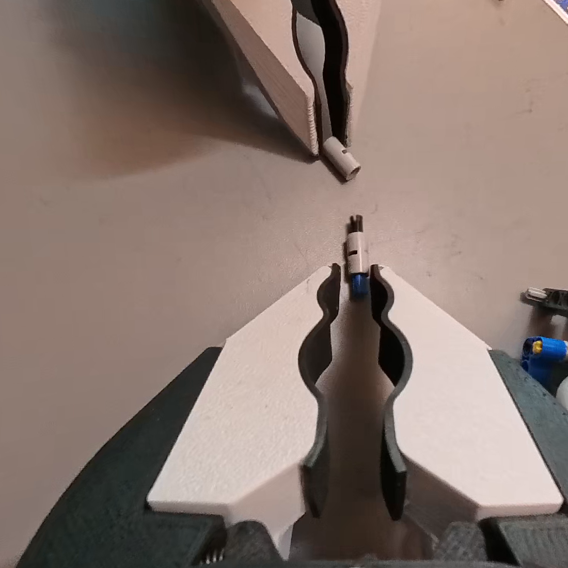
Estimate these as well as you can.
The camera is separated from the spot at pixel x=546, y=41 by 8 in.
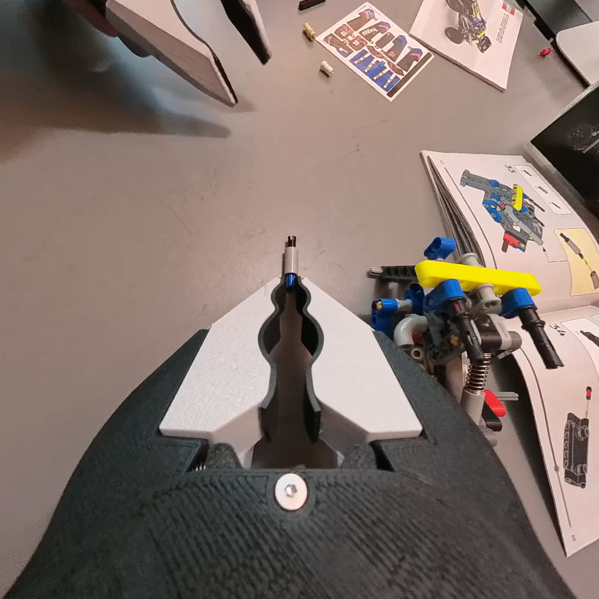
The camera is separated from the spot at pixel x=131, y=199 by 6 in.
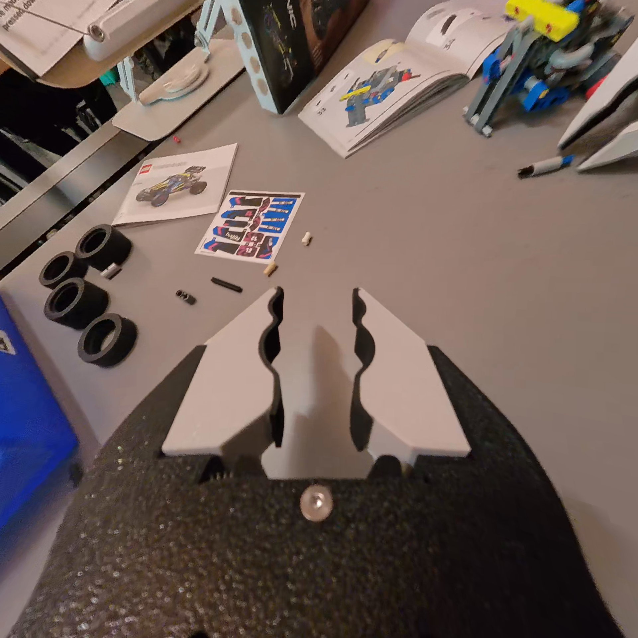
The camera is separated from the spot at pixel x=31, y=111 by 49 in.
